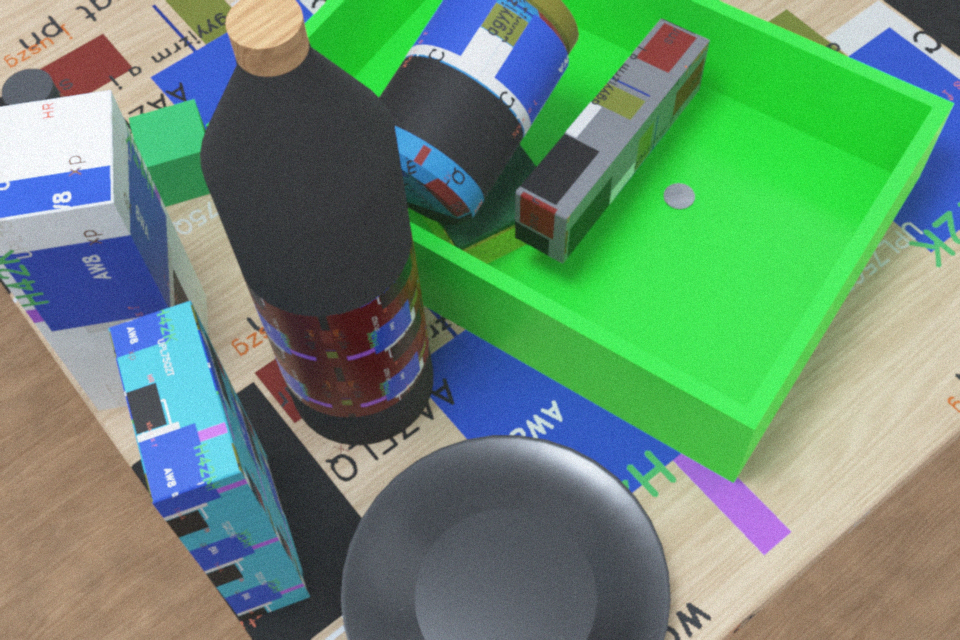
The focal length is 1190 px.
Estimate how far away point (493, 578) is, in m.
0.67
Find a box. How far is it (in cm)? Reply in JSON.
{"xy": [86, 233], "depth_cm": 57.6}
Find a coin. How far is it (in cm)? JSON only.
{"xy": [679, 196], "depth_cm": 78.7}
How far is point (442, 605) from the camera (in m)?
0.66
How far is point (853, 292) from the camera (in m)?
0.75
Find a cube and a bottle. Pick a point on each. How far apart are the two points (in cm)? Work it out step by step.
Cube: pixel (172, 150), depth ≈ 77.2 cm
Bottle: pixel (320, 228), depth ≈ 51.5 cm
Offset in the image plane ≈ 14.8 cm
Depth offset = 77.2 − 51.5 = 25.7 cm
Total distance = √(offset in the image plane² + depth offset²) = √(14.8² + 25.7²) = 29.7 cm
